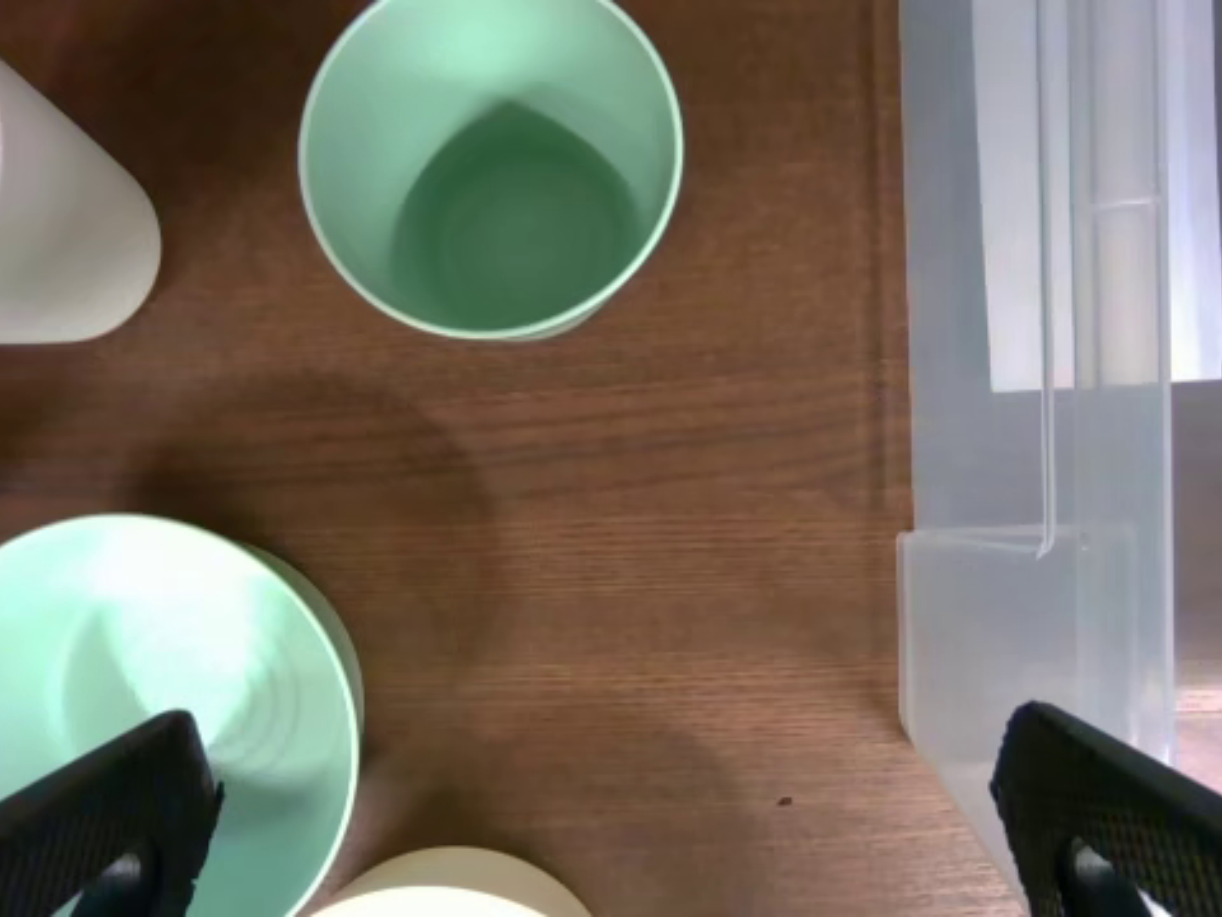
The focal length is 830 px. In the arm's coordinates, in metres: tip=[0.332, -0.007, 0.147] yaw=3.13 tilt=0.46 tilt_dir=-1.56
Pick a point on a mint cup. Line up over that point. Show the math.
Mint cup: at (120, 620)
Going straight down, the gripper lands at: (614, 574)
Error right in the image ≈ -0.150 m
Error up in the image ≈ -0.016 m
Image right, in the arm's axes = (cos(yaw), sin(yaw)) = (cos(3.13), sin(3.13)) = (-1.000, 0.012)
Image up, in the arm's axes = (-sin(yaw), cos(yaw)) = (-0.012, -1.000)
Move = error right × image right + error up × image up = -0.150 × (-1.000, 0.012) + (-0.016) × (-0.012, -1.000) = (0.150, 0.014) m
Target = tip + move = (0.332, -0.007) + (0.150, 0.014) = (0.482, 0.007) m
Distance to move = √(0.150² + 0.014²) = 0.151 m
Lined up to begin with (within 0.02 m)? 0.151 ≥ 0.02, so no
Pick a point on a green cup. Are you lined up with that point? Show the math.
Green cup: at (490, 128)
Going straight down, the gripper lands at: (614, 574)
Error right in the image ≈ -0.036 m
Error up in the image ≈ 0.127 m
Image right, in the arm's axes = (cos(yaw), sin(yaw)) = (cos(3.13), sin(3.13)) = (-1.000, 0.012)
Image up, in the arm's axes = (-sin(yaw), cos(yaw)) = (-0.012, -1.000)
Move = error right × image right + error up × image up = -0.036 × (-1.000, 0.012) + 0.127 × (-0.012, -1.000) = (0.034, -0.127) m
Target = tip + move = (0.332, -0.007) + (0.034, -0.127) = (0.366, -0.134) m
Distance to move = √(0.034² + (-0.127)²) = 0.131 m
Lined up (within 0.02 m)? 0.131 ≥ 0.02, so no
